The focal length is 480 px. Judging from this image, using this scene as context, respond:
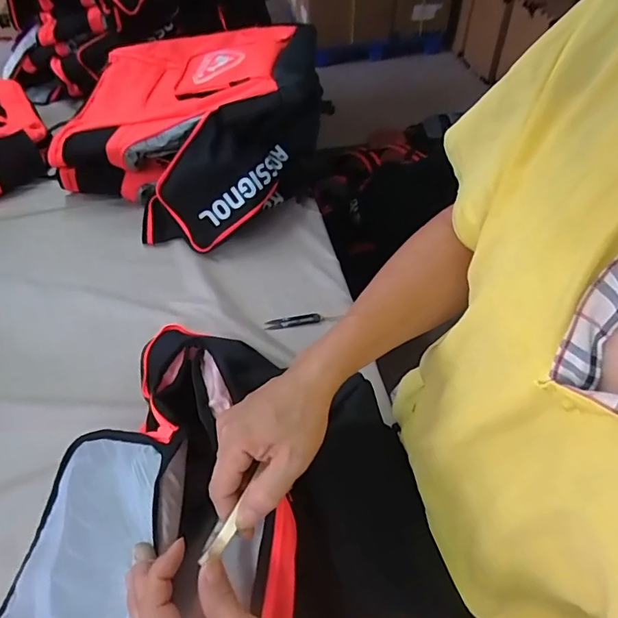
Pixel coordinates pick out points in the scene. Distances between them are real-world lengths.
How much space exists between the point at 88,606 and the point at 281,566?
16.5 cm

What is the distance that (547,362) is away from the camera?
0.27 m

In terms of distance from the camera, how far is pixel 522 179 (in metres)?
0.33

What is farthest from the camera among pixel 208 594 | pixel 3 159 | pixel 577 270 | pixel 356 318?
pixel 3 159

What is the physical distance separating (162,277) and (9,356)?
0.29 metres

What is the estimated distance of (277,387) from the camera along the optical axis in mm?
393

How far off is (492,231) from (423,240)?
0.12 metres

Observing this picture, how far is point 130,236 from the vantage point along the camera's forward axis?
39.83 inches

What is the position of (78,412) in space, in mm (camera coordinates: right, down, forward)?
(-352, 158, 731)

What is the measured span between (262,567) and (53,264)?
783mm

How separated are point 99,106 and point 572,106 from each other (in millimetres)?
1035

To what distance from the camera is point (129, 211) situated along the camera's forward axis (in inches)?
41.63

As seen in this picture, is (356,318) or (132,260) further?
(132,260)

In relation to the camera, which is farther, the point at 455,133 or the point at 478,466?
the point at 455,133

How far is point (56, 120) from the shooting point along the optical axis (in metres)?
1.33

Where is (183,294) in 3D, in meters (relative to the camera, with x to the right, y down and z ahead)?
(-0.234, -0.026, 0.895)

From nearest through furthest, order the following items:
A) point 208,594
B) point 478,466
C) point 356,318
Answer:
point 208,594, point 478,466, point 356,318

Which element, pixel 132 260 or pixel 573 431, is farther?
pixel 132 260

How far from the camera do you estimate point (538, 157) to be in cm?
31.0

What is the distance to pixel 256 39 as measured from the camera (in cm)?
112.3

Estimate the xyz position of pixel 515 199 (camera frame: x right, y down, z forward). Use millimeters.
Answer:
(143, -76, 331)

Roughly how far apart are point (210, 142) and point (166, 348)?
1.381ft

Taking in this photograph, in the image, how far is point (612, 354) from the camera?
0.807 feet
